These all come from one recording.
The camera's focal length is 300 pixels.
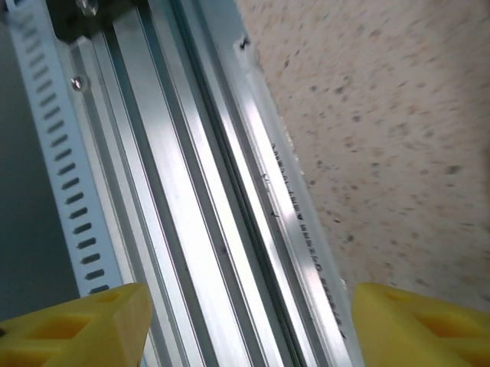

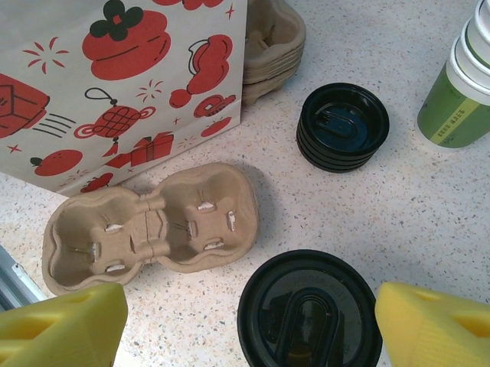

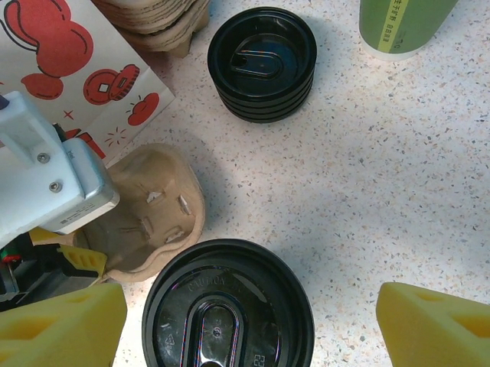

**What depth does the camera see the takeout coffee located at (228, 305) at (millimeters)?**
Maybe 141 millimetres.

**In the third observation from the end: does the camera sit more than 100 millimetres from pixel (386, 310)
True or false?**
False.

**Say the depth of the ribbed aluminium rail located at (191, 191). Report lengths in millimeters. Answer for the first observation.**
Estimated at 175 millimetres.

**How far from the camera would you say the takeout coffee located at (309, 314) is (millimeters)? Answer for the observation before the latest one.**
About 177 millimetres.

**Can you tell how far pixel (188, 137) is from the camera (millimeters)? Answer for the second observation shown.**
Roughly 339 millimetres.

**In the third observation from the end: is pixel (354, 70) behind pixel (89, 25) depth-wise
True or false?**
False.

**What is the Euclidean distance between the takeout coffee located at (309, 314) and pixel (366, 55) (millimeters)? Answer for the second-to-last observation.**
I'd say 370 millimetres.

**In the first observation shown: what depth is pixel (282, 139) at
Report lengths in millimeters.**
The depth is 156 millimetres.

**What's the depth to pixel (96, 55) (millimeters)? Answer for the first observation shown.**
Roughly 200 millimetres.

